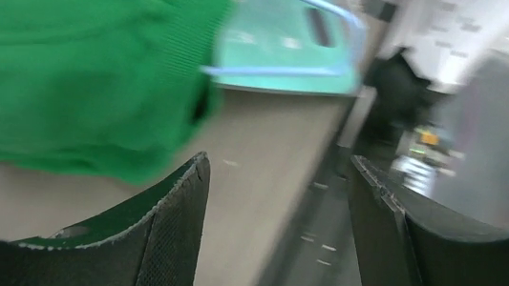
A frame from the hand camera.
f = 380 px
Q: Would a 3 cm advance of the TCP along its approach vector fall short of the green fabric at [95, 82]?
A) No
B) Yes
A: B) Yes
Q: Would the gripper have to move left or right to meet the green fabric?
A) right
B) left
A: B) left
